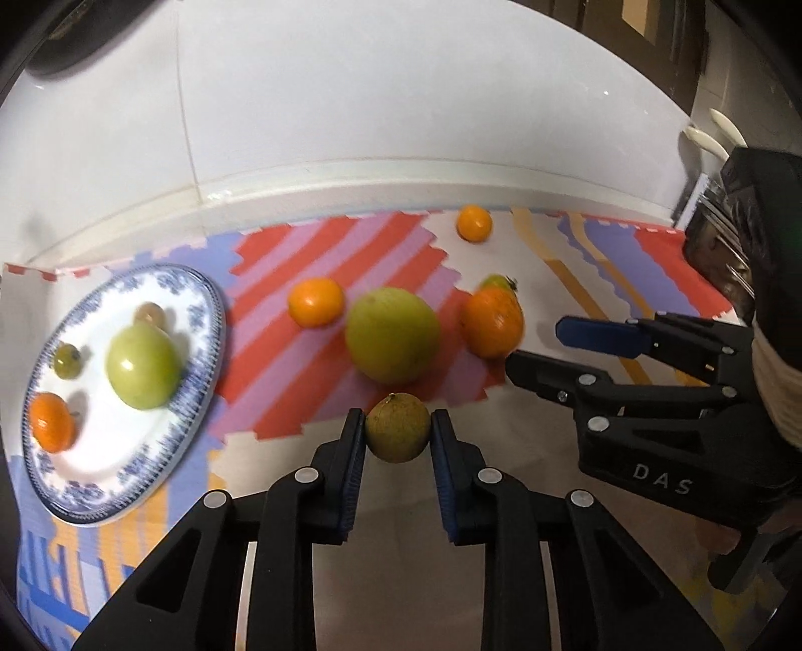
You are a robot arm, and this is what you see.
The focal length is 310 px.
1. Give your best guess for how wide the small brown round fruit at (396, 425) is. I need it in mm. Roughly is fine.
Looks like 23 millimeters.
2. How far from the camera would you say the green apple at (143, 364) is, in mm? Roughly is fine.
The camera is 118 millimeters from the green apple at (143, 364).
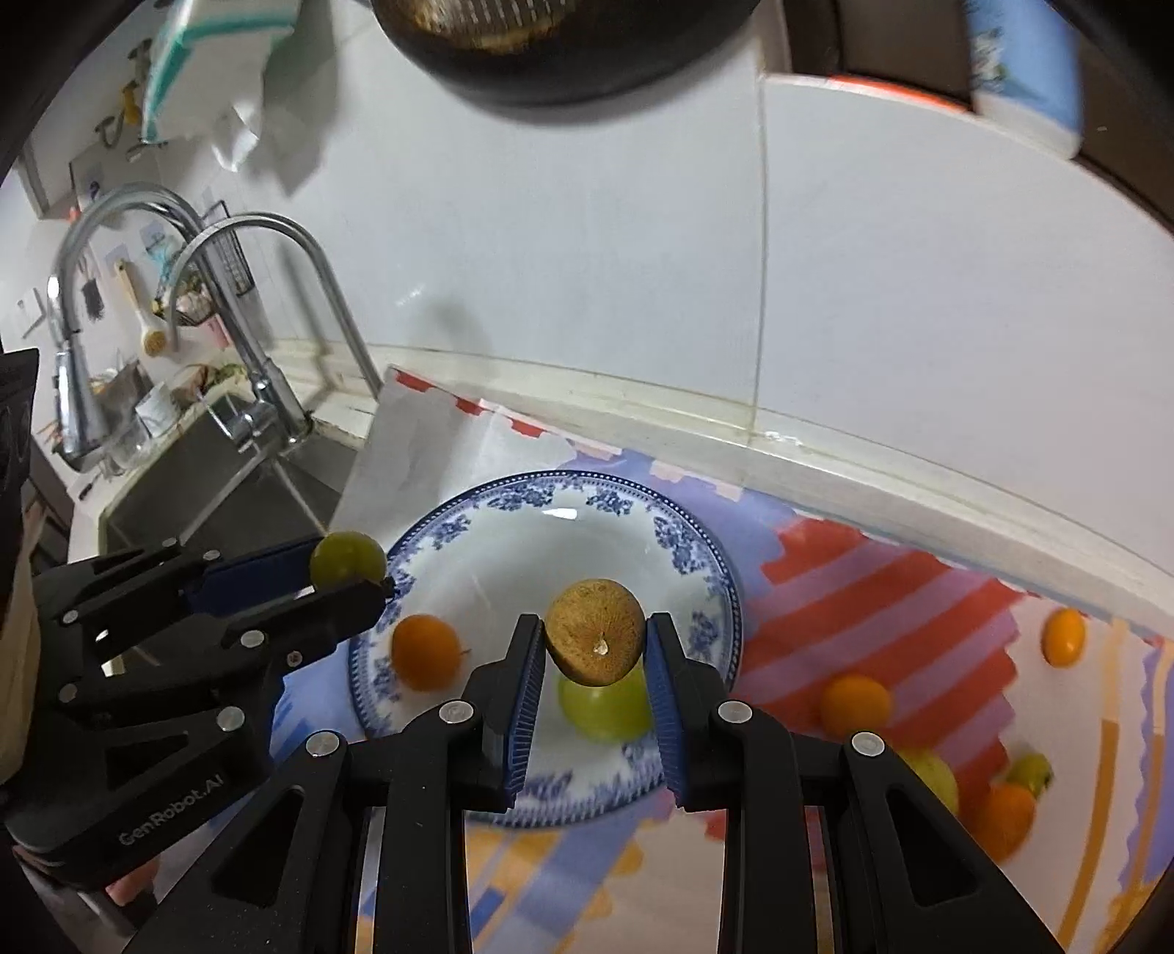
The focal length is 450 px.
3. Give your best guess for how wide the brown fruit at (593, 621) is. I need it in mm. Roughly is fine.
Looks like 25 millimeters.
4. How far from the camera would you say the blue-rimmed white plate is, in mm? Roughly is fine.
The camera is 273 millimeters from the blue-rimmed white plate.
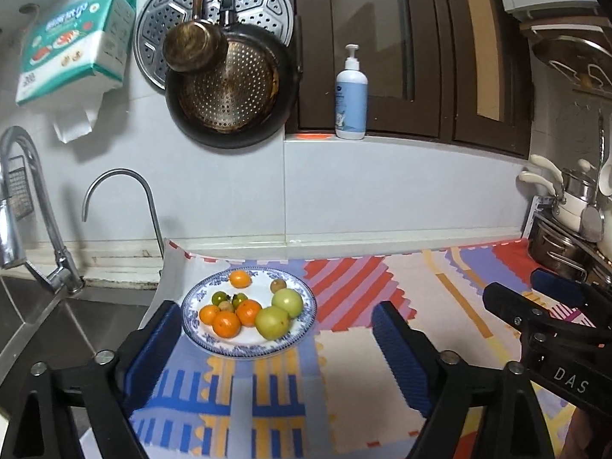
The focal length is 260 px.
5. Give your best guess for how wide the big green fruit at (274, 320) is. I need it in mm. Roughly is fine.
Looks like 45 millimeters.
6. How far from the camera would you say the blue-and-white plate is, in mm? Roughly is fine.
The camera is 344 millimeters from the blue-and-white plate.
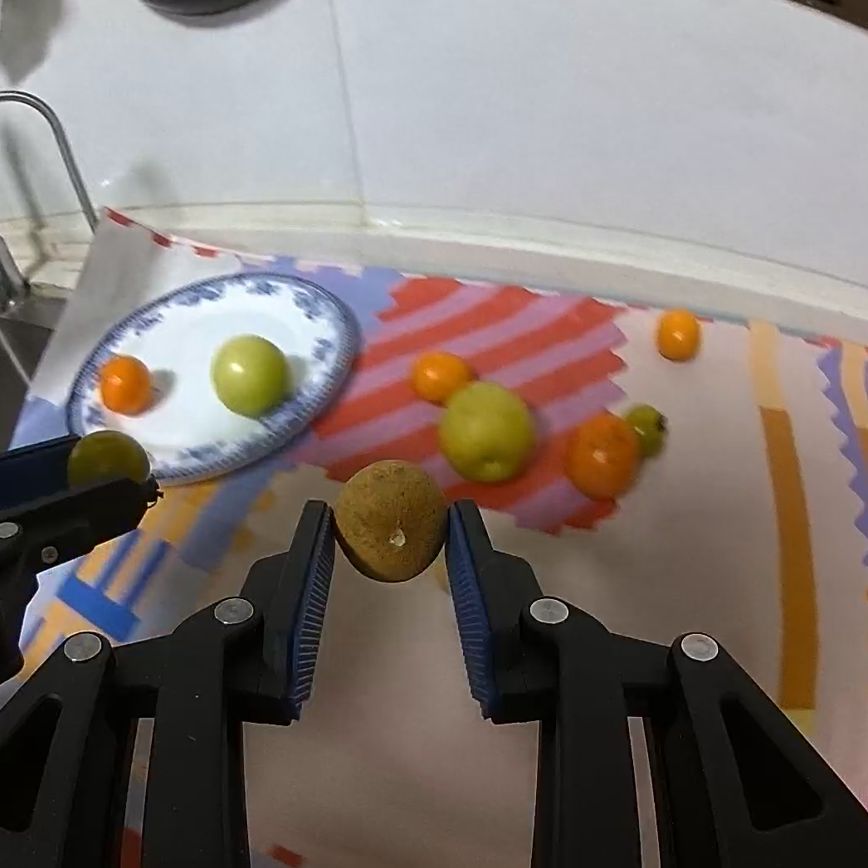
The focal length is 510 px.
7. Give your best guess for how wide the green apple at (485, 433) is. I need it in mm. Roughly is fine.
Looks like 49 millimeters.
8. How far from the camera would you say the small orange at (439, 373) is, in mm? Roughly is fine.
The camera is 293 millimeters from the small orange at (439, 373).
